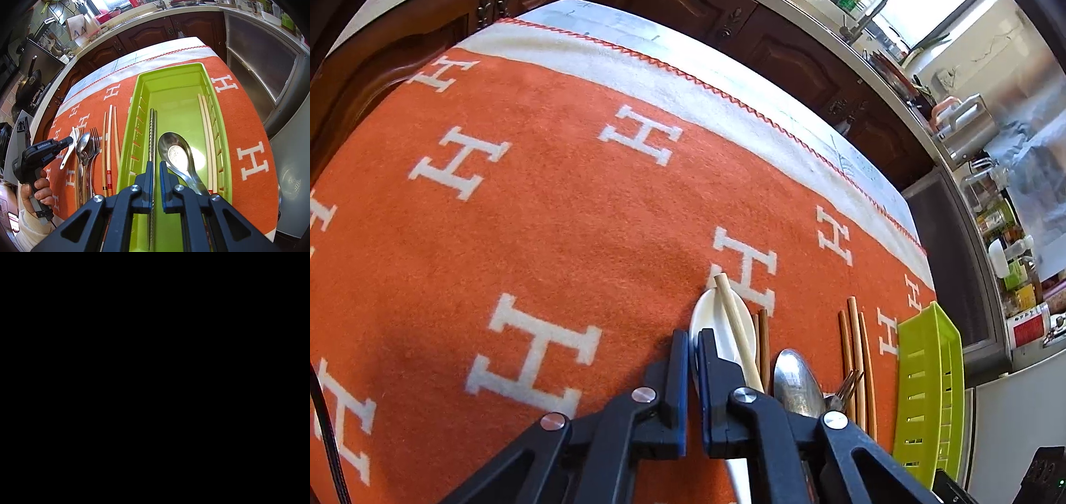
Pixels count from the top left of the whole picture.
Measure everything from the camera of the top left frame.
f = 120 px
what is distance of the fork @ (95, 139) to the camera
Measure in millimeters. 227 mm.
The green tray @ (175, 81) and the metal spoon @ (175, 153): which one is nearer to the camera? The metal spoon.
Is the spot at (233, 169) more in the foreground than the white spoon @ (68, 150)? Yes or no? Yes.
Compute the depth of the spot at (154, 38) in camera coordinates. Measure in millimeters. 600 mm.
Tell me if the spot at (178, 52) is nearer to the camera than 100 mm. Yes or no? No.
What's the depth to the spot at (125, 94)? Measure in millimeters. 260 mm.
